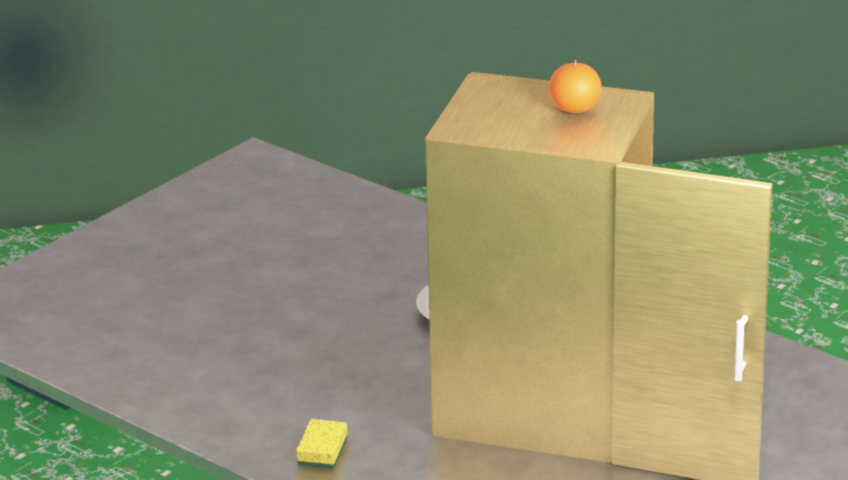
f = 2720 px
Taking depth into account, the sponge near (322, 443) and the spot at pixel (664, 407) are 55cm apart.
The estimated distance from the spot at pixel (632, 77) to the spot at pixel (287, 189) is 205cm.
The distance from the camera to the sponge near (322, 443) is 435cm.
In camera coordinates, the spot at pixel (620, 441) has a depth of 430cm.
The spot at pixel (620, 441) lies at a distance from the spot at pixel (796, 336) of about 216cm.
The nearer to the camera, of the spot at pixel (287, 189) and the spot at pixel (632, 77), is the spot at pixel (287, 189).
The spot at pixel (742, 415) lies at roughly 420cm from the camera.
